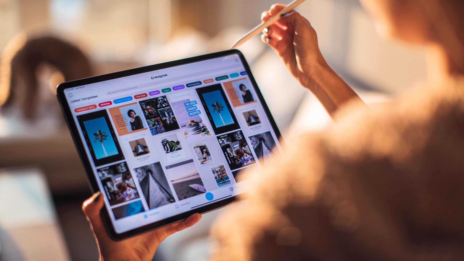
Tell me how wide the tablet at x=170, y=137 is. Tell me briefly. Somewhere near 265 mm.
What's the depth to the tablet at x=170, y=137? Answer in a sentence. It's about 540 mm away.
